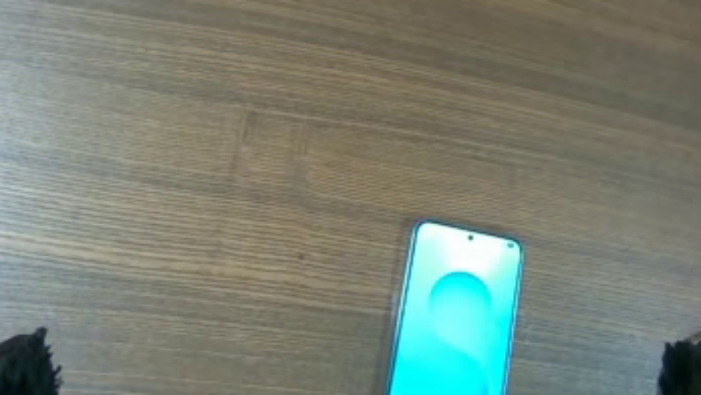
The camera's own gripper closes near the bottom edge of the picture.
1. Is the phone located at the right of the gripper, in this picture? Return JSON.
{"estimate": true}
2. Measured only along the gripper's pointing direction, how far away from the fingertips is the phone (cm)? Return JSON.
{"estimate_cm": 23}
